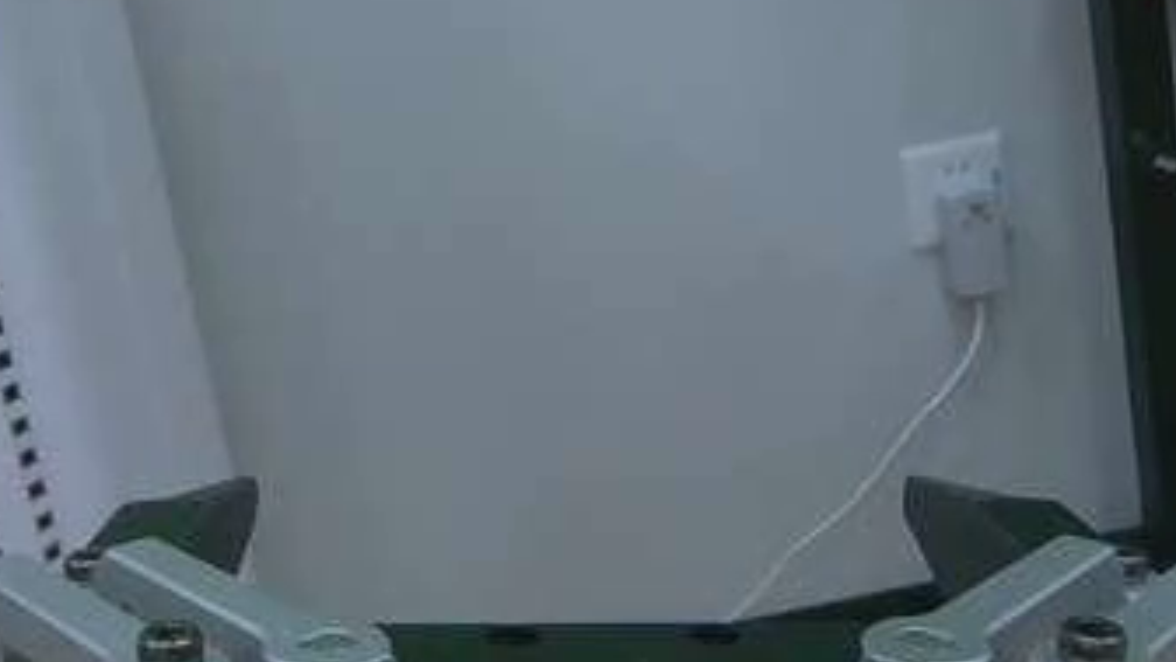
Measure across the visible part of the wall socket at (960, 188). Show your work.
Physical span ≈ 7.5 cm
Edge pixels: (908, 194), (1002, 184)
Span in the image = √((1002 - 908)² + (194 - 184)²) = 95 px
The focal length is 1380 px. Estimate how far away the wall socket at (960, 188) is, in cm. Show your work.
Depth = focal length · physical span / span in the image = 1380 · 7.5 / 95 = 108.9 cm
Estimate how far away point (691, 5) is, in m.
1.08
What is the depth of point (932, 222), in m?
1.11
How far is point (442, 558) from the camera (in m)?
1.14
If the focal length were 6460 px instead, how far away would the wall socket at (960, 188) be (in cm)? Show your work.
Depth = focal length · physical span / span in the image = 6460 · 7.5 / 95 = 510.0 cm
